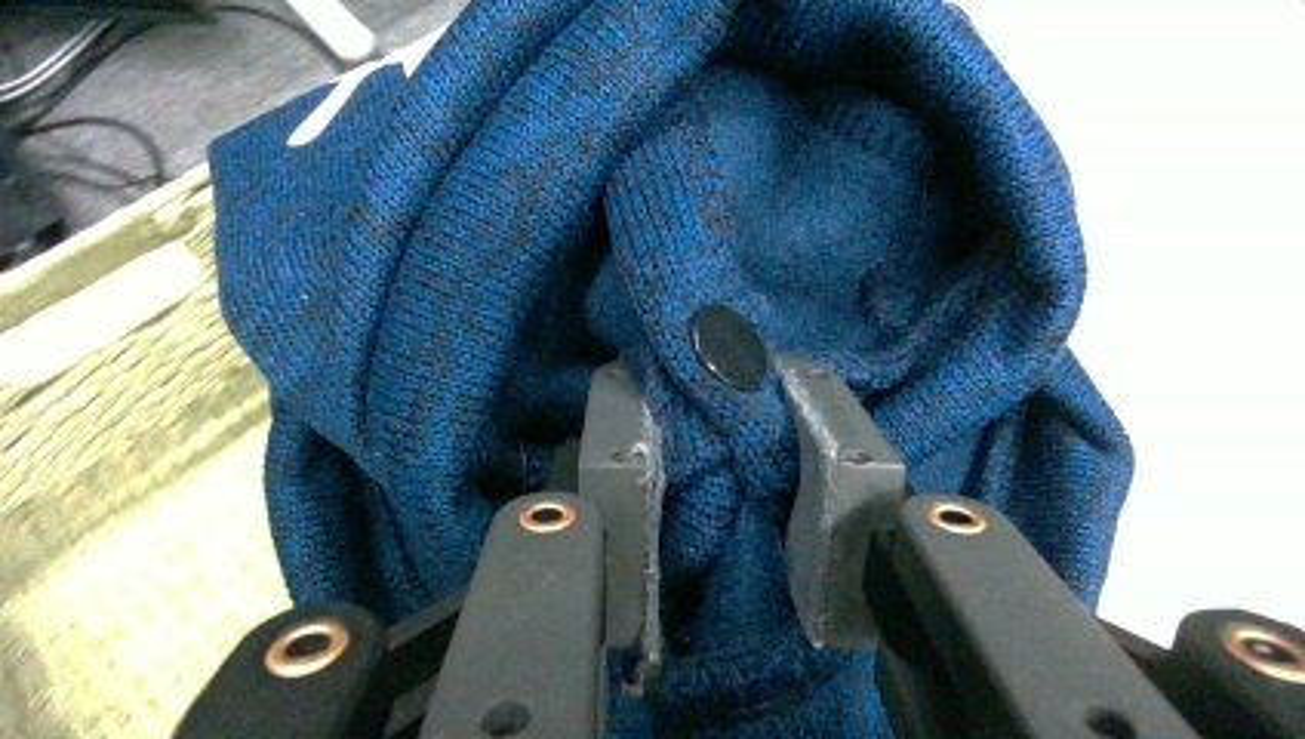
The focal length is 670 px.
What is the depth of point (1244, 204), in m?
0.387
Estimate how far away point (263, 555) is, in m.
0.312
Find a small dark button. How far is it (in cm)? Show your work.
Location: (727, 343)
Endpoints: (696, 313), (761, 378)
Span in pixels = sqrt((761 - 696)**2 + (378 - 313)**2) = 92 px
True span ~ 1.3 cm
Depth = focal length * true span / span in pixels = 670 * 1.3 / 92 = 9.5 cm
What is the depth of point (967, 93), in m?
0.091
